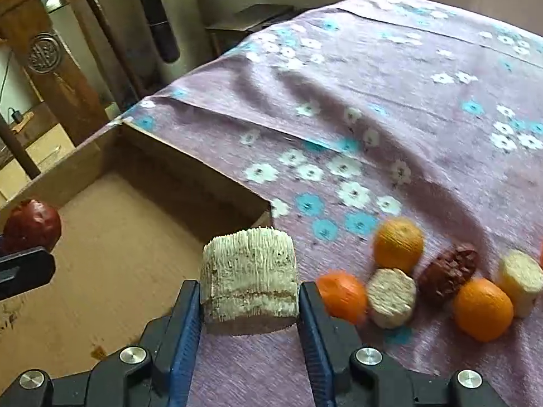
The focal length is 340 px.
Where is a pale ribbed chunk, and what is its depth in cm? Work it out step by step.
Position in the image: (250, 288)
Opposite edges: (243, 230), (255, 334)
Size in the image = sqrt((255 - 243)^2 + (334 - 230)^2) = 105 px
Physical size ≈ 3.5 cm
Distance from the camera = focal length * physical size / size in the image = 340 * 3.5 / 105 = 11.3 cm
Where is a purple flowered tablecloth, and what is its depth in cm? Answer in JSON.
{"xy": [419, 96], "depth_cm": 31.4}
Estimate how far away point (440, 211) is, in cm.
21.0
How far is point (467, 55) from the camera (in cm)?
35.6
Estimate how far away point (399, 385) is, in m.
0.064
